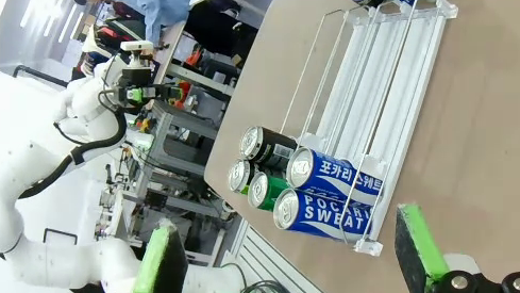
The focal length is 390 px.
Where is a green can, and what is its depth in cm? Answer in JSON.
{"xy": [267, 189], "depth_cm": 52.3}
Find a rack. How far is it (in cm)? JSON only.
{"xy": [378, 83], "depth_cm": 62.0}
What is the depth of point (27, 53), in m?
3.667
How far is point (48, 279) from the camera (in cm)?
69.1
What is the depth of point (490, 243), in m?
0.388
